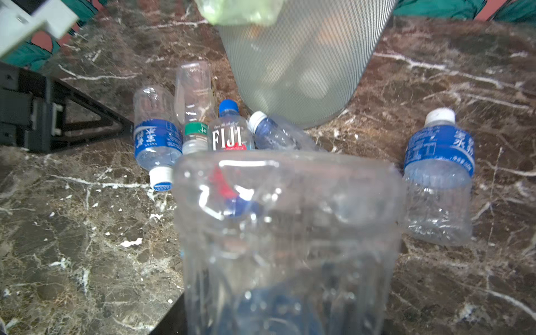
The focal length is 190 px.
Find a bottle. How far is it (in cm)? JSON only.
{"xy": [440, 152], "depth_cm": 20.8}
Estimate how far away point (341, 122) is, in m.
0.311
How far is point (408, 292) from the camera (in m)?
0.210
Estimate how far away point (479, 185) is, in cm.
24.9
